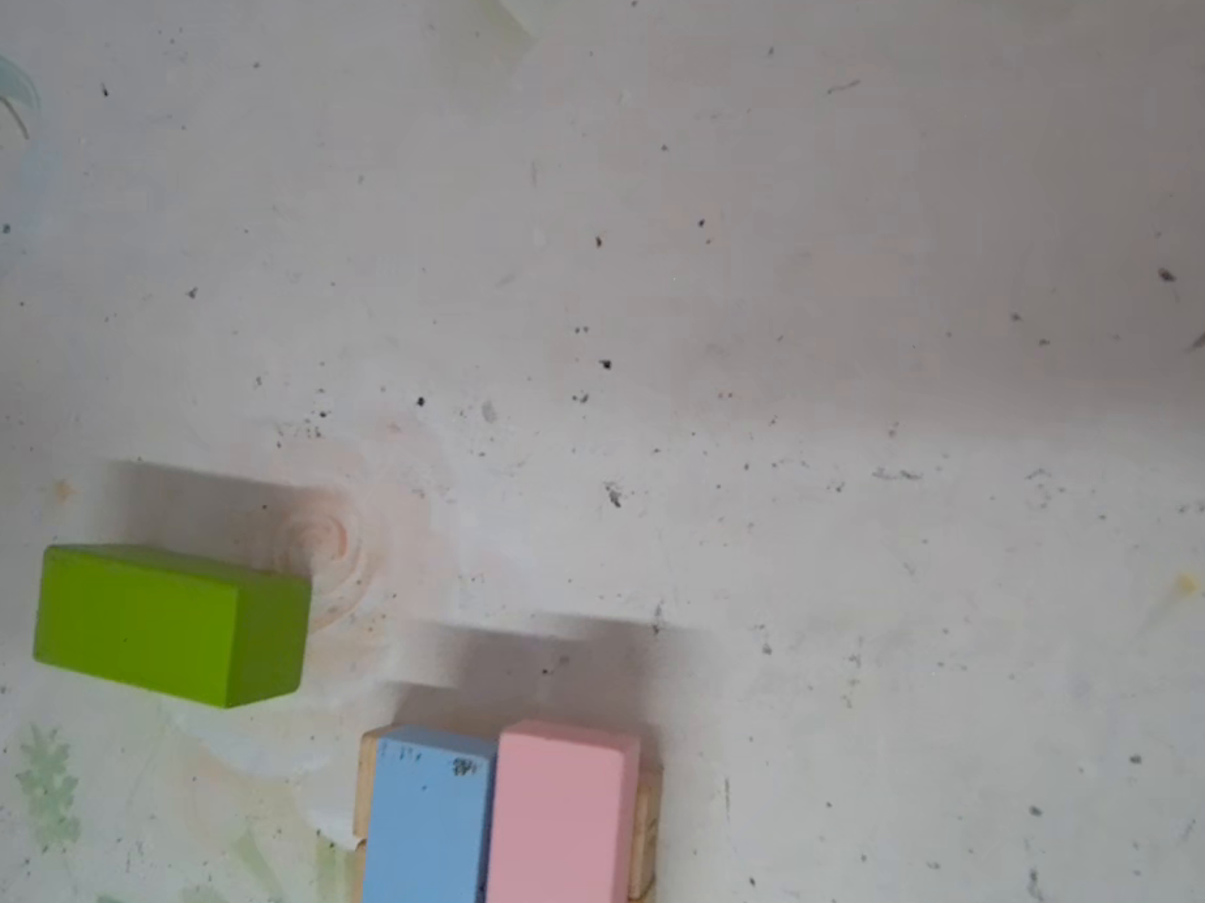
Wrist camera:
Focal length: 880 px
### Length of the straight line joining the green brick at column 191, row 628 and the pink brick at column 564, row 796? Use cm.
10.2

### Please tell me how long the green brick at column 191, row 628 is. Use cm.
6.7

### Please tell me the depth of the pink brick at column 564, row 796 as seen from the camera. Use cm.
19.0

